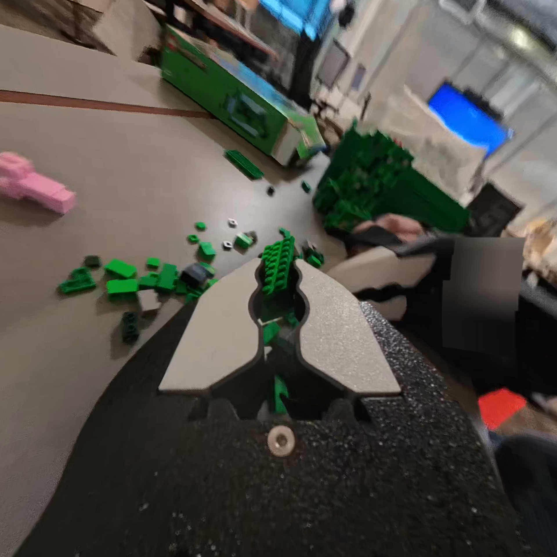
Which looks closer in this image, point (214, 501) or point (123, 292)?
point (214, 501)

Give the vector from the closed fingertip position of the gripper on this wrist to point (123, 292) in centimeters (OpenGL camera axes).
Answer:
(-10.0, -1.8, -0.6)

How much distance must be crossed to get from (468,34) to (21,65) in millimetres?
7764

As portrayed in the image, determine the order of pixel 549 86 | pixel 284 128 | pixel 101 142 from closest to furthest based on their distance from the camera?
pixel 101 142
pixel 284 128
pixel 549 86

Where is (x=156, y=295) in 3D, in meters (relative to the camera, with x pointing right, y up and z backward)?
(-0.084, -0.012, -0.160)

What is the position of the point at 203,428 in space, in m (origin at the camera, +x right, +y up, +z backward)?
(-0.017, -0.033, -0.051)

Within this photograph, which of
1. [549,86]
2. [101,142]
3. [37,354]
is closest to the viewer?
[37,354]

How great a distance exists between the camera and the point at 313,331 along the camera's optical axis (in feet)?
0.267

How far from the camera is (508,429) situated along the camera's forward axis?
151.3 cm

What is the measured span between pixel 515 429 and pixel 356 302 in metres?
2.336

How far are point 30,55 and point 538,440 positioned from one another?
0.793 meters

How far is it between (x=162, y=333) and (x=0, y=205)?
17.5 cm

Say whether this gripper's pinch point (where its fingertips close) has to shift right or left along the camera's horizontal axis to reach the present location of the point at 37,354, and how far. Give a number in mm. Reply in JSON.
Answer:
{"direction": "left", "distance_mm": 121}

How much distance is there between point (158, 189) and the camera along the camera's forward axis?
0.798 ft

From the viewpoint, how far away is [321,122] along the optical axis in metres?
2.498

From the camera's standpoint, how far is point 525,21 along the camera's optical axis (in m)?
3.937

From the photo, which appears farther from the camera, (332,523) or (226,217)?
(226,217)

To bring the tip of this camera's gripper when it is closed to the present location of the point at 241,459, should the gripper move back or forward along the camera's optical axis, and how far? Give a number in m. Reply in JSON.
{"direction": "back", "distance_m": 0.097}

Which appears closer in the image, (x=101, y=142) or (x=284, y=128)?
(x=101, y=142)

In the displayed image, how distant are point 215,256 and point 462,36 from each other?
778.7 cm

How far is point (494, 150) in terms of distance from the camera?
433.2cm

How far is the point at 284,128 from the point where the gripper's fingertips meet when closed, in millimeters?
387

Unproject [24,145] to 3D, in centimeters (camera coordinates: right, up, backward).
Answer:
(-21.1, 11.1, -19.4)

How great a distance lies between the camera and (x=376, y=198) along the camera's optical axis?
14.75 inches

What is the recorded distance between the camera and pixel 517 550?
39mm

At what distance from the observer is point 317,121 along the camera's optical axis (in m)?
2.319

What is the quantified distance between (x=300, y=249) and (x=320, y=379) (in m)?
0.251
